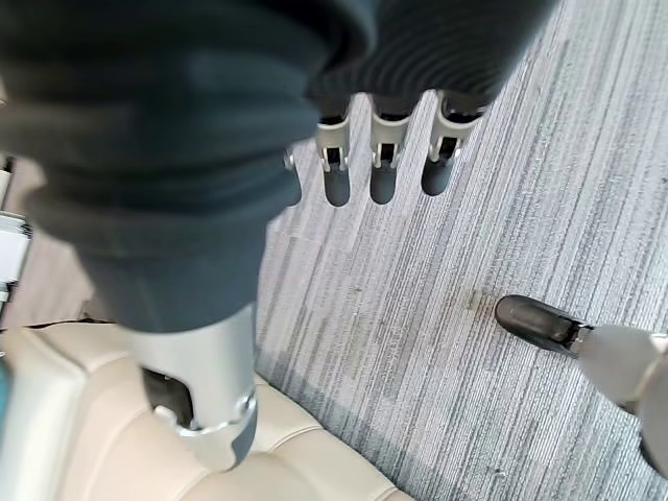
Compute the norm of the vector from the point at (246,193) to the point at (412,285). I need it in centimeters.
68.0 cm
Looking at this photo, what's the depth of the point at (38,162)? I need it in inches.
1.8 in
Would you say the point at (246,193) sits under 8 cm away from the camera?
yes
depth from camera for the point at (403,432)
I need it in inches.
25.4 in
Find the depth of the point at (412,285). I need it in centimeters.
69.8 cm
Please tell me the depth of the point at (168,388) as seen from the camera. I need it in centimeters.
6.3 cm
